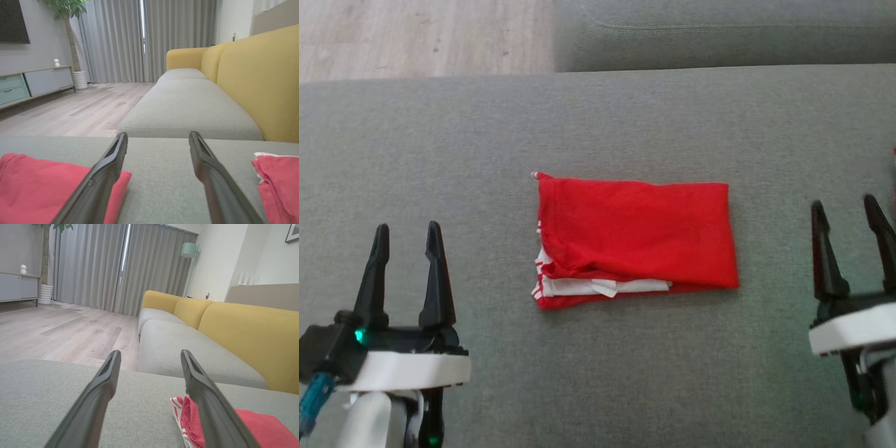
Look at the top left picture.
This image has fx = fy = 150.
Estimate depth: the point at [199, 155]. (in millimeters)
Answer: It's about 83 mm away.
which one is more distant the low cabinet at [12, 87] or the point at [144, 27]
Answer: I think the point at [144, 27].
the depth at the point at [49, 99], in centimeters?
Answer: Estimated at 261.0 cm.
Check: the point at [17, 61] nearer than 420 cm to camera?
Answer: yes
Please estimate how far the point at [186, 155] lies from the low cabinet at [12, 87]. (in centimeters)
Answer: About 236.5 cm apart.
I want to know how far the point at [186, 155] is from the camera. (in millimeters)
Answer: It's 317 mm away.
